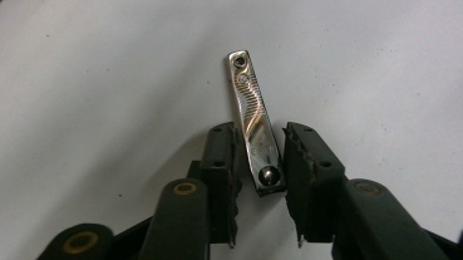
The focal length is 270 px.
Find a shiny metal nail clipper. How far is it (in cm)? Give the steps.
Pixel: (254, 121)
Edges: (238, 126), (267, 118)
Size in the image = sqrt((267 - 238)^2 + (126 - 118)^2) = 30 px
Physical size: about 1.1 cm
Distance from the camera = focal length * physical size / size in the image = 270 * 1.1 / 30 = 9.9 cm
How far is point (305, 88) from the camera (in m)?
0.11
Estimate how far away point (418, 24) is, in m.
0.11
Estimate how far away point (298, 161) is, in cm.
8.0
